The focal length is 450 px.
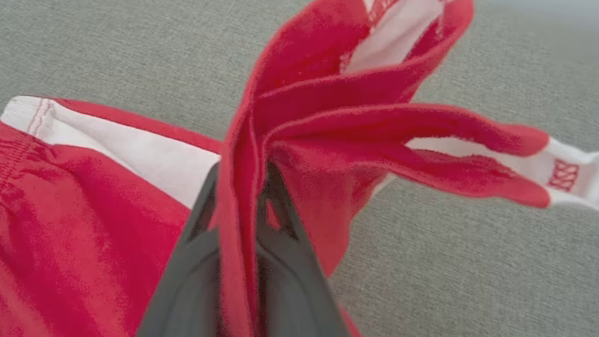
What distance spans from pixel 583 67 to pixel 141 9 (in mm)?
313

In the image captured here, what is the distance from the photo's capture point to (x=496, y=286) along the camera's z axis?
0.777ft

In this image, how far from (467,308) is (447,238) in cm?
3.6

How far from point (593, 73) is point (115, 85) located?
0.322 metres

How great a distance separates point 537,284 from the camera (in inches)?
9.43

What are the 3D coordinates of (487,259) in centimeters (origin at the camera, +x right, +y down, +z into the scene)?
(9.8, 4.8, 24.2)

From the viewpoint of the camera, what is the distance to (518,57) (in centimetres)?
31.7

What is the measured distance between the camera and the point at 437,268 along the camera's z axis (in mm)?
238

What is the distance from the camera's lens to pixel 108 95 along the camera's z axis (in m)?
0.268

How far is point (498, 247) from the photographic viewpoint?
0.246 m

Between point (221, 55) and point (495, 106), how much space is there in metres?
0.179

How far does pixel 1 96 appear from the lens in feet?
0.857

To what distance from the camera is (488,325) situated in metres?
0.228

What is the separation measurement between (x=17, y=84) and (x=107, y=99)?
61mm

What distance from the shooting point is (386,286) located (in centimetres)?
23.2

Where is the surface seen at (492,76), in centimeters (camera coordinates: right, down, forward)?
(12.7, -6.2, 30.5)

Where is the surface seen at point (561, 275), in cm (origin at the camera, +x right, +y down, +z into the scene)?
(13.6, 5.6, 24.3)
